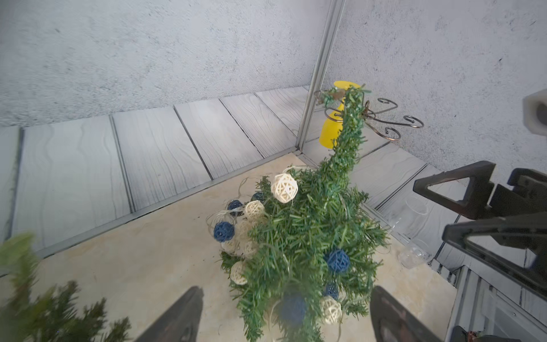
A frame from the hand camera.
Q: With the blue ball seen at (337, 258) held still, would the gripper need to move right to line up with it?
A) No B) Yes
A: B)
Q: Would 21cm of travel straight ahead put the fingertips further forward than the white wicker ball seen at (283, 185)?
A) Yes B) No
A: A)
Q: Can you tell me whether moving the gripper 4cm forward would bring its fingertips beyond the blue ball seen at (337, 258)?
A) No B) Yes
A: A)
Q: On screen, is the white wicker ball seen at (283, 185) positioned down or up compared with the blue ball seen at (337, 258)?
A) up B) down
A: A)
